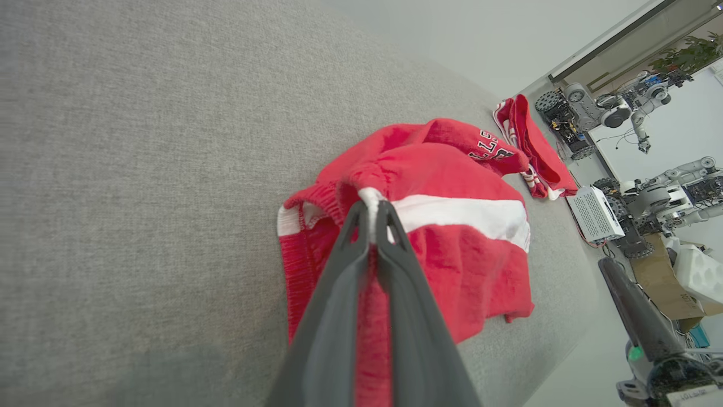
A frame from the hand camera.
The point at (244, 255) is 0 mm above the table.
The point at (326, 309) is 95 mm above the table.
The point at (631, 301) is 81 mm above the table.
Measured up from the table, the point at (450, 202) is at 62 mm.
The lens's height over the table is 155 mm.
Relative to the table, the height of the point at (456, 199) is 62 mm.
